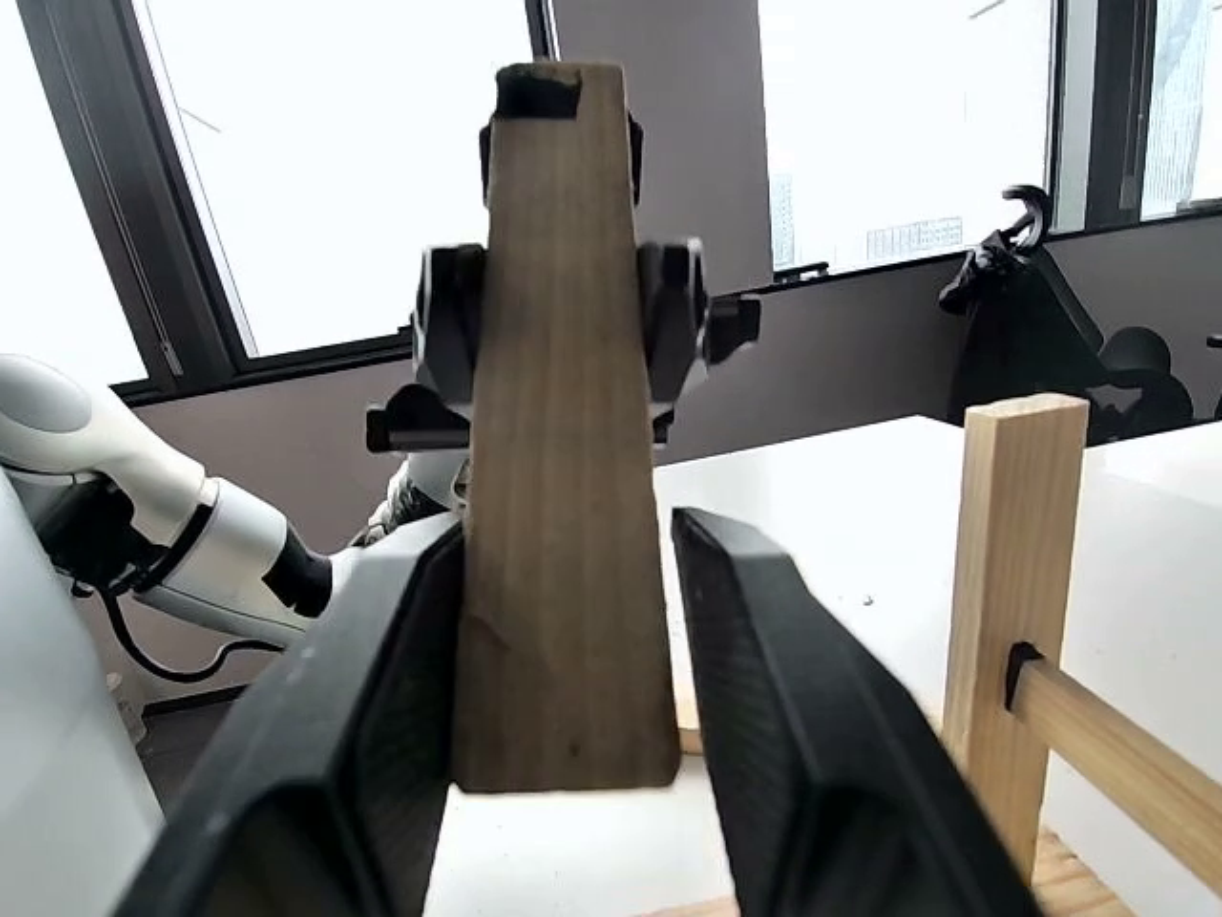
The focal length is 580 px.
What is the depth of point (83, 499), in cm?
29.0
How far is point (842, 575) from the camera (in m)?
0.55
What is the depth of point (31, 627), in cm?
24.9
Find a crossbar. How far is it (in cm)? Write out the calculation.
Location: (1125, 763)
Endpoints: (1099, 791), (1150, 733)
Apparent size = sqrt((1150 - 1099)^2 + (791 - 733)^2) = 77 px
Actual size: about 2.4 cm
Distance = focal length * actual size / apparent size = 580 * 2.4 / 77 = 18.1 cm
